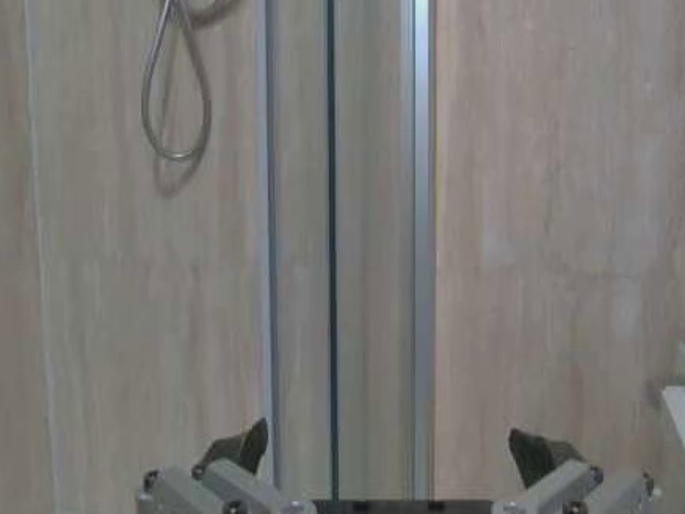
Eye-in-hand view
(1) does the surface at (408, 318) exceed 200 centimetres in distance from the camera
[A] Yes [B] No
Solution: [B] No
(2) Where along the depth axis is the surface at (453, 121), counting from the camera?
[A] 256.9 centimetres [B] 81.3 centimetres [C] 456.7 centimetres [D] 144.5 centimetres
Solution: [B] 81.3 centimetres
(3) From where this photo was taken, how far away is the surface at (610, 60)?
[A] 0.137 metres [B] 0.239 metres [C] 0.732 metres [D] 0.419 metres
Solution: [C] 0.732 metres
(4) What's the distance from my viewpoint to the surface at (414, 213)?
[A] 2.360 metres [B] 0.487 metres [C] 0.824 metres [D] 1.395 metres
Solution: [C] 0.824 metres
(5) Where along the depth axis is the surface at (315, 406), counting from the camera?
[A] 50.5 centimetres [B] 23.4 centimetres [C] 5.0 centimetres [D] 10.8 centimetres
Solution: [A] 50.5 centimetres
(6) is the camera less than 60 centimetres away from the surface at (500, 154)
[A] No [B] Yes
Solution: [A] No
